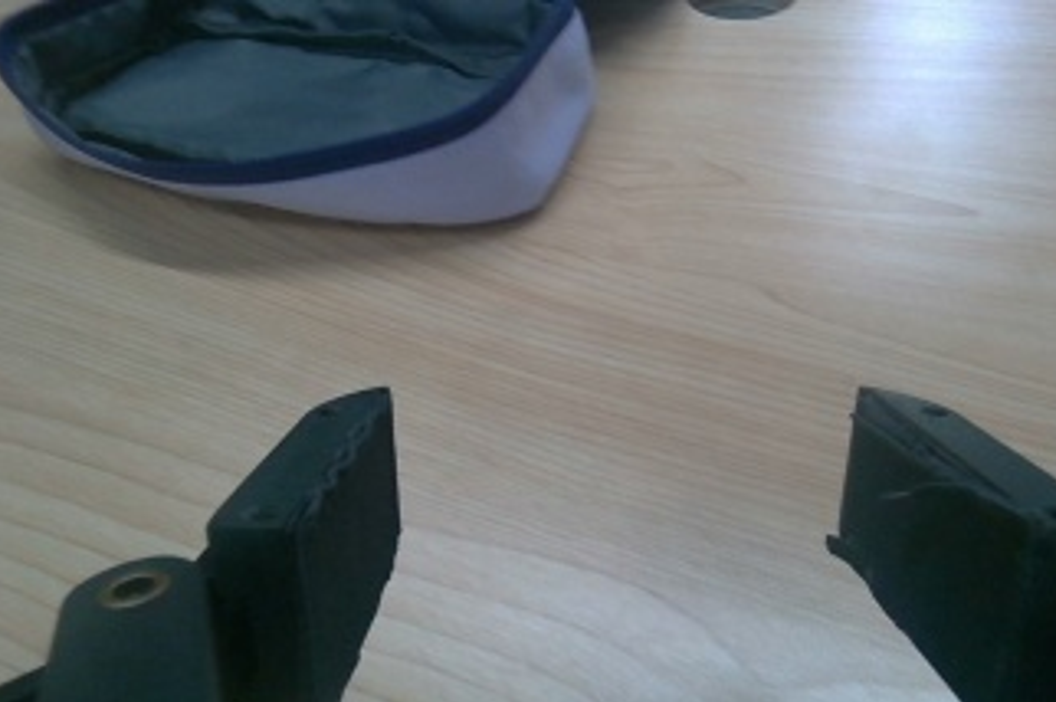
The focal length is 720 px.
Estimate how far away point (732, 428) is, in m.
0.18
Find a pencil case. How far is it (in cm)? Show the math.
Pixel: (359, 109)
Edges: (27, 111), (588, 111)
Size in pixels = 588 - 27 = 561 px
Physical size: about 19.8 cm
Distance from the camera = focal length * physical size / size in pixels = 720 * 19.8 / 561 = 25.4 cm
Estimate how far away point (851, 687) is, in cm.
14.4
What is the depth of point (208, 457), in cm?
19.3
